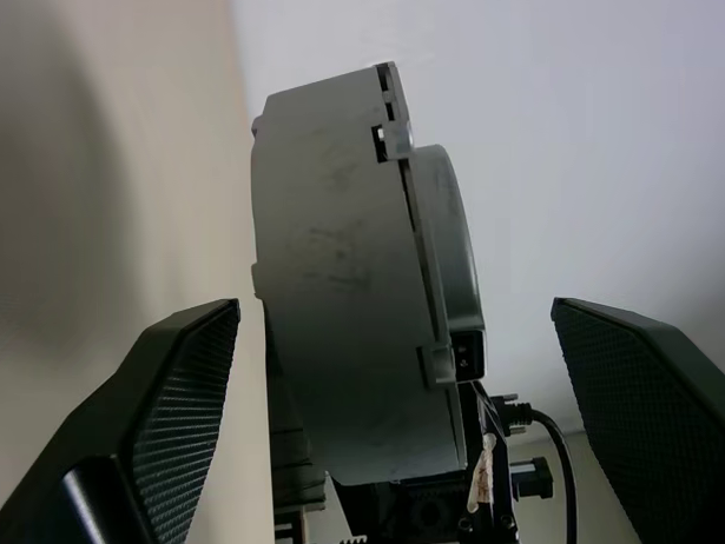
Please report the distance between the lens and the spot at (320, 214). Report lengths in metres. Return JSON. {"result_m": 0.087}
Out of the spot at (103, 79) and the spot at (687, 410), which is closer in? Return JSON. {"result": "spot at (687, 410)"}
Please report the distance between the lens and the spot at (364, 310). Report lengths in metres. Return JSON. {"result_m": 0.084}
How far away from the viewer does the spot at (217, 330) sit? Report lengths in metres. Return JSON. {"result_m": 0.084}
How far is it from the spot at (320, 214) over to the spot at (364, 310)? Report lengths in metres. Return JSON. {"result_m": 0.020}
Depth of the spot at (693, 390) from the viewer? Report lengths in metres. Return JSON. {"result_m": 0.062}
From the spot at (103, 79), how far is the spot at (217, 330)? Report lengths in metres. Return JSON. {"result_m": 0.176}
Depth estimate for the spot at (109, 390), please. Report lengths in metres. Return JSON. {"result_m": 0.065}
